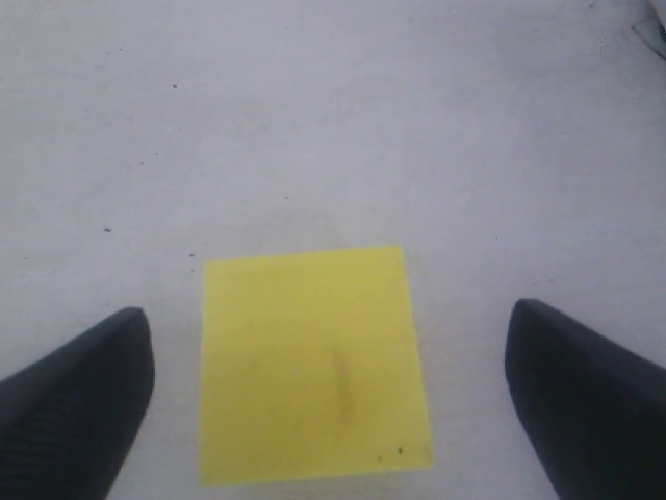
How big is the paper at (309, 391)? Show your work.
Real size ≈ 5.9 cm
Opposite edges: (298, 255), (317, 476)
Size in the image = √((317 − 298)² + (476 − 255)²) = 222 px
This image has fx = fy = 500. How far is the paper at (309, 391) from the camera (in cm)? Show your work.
Distance from the camera = focal length × real size / size in the image = 500 × 5.9 / 222 = 13.3 cm
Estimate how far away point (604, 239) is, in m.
0.214
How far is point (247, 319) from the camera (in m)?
0.143
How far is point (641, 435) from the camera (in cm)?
7.2
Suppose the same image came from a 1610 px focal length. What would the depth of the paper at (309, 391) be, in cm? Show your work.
Distance from the camera = focal length × real size / size in the image = 1610 × 5.9 / 222 = 42.8 cm
